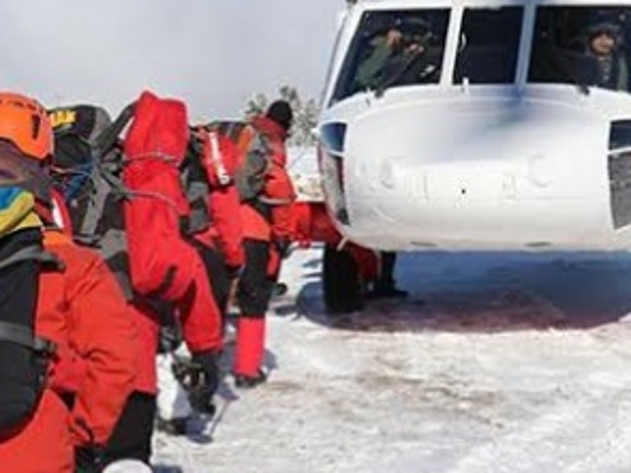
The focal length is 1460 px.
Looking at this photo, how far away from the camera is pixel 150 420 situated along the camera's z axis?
4634 millimetres

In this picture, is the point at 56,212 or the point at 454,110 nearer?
the point at 56,212

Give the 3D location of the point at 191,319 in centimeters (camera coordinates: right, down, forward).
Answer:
(-48, 32, 559)

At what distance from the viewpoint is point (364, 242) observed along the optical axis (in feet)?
29.8

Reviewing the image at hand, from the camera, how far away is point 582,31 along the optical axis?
9453mm

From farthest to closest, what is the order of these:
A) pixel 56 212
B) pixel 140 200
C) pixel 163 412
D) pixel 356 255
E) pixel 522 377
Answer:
pixel 356 255 → pixel 522 377 → pixel 163 412 → pixel 140 200 → pixel 56 212

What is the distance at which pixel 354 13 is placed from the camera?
9989 mm

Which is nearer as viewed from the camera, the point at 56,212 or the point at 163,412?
the point at 56,212

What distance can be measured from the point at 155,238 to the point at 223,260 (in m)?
1.64

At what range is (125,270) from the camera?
513 cm

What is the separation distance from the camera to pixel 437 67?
9381 millimetres

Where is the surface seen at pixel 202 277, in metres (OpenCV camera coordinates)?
(-0.43, 0.15, 5.50)

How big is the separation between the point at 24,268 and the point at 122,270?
80.0 inches

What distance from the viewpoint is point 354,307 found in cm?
1076

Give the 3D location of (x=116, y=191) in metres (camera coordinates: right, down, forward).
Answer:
(-0.69, -0.15, 5.01)

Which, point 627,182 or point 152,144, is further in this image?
point 627,182

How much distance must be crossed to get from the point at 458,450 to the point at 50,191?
3461 mm

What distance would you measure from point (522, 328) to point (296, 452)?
3.84m

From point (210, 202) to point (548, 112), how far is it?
2.74 metres

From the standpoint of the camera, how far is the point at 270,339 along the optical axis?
969 centimetres

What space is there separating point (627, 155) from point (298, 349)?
92.6 inches

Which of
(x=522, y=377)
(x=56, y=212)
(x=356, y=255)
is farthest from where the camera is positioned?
(x=356, y=255)

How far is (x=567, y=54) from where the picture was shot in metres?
9.34
